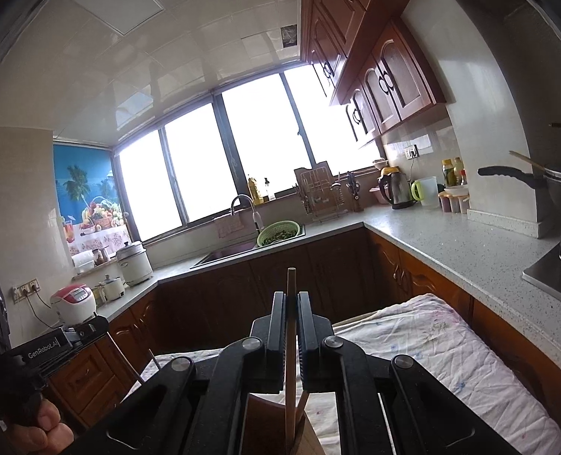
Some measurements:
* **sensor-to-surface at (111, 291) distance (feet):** 3.8
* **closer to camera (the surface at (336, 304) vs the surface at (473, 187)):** surface at (473, 187)
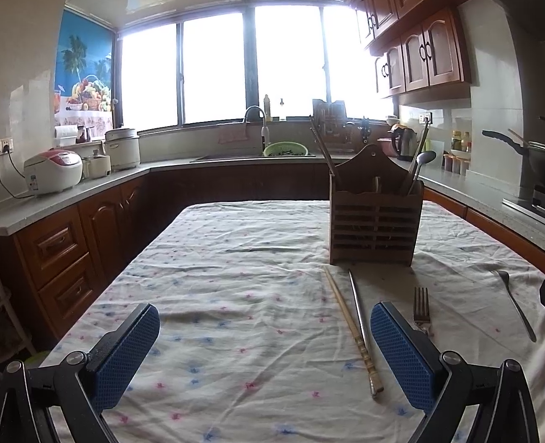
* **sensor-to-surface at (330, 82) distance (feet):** 6.6
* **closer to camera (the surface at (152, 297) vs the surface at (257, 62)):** surface at (152, 297)
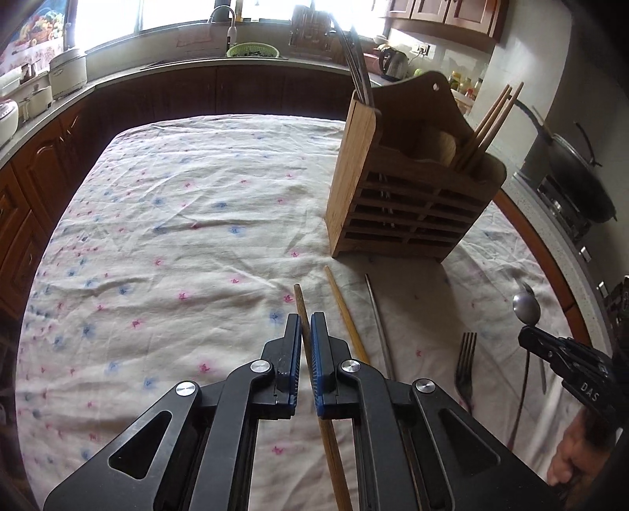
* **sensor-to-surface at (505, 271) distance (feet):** 0.9
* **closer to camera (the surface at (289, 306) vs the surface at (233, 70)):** surface at (289, 306)
